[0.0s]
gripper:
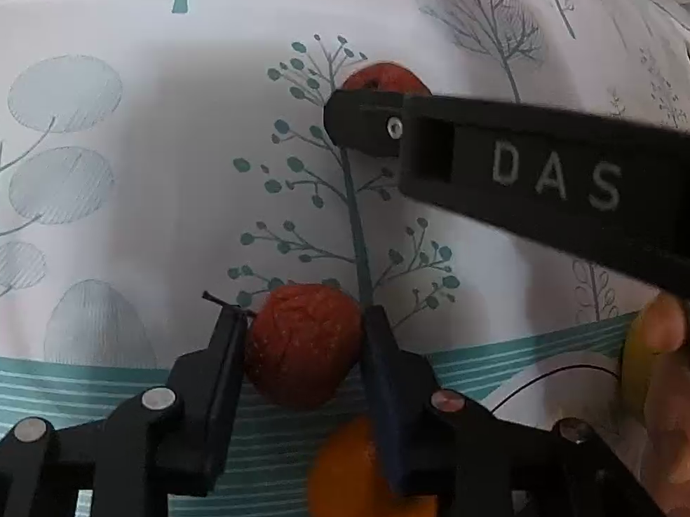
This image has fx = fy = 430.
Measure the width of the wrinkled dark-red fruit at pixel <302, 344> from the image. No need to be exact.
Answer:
About 29 mm across.
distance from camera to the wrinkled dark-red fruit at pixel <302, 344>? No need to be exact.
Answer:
Somewhere near 102 mm.
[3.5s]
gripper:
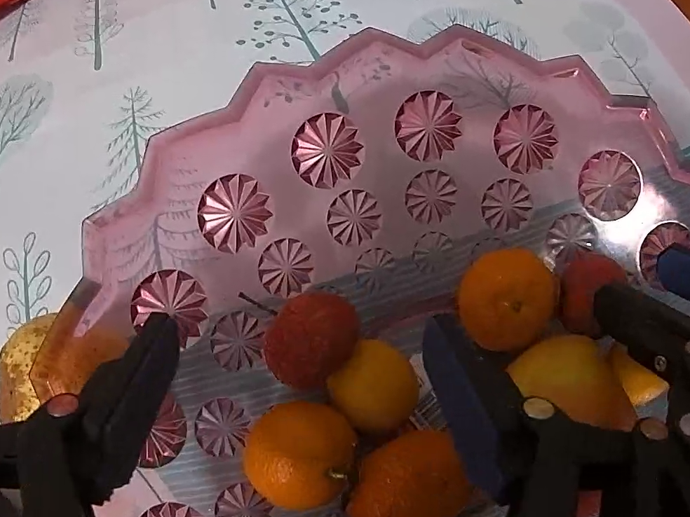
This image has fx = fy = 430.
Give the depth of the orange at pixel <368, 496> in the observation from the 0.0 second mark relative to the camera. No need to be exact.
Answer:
Around 91 mm.
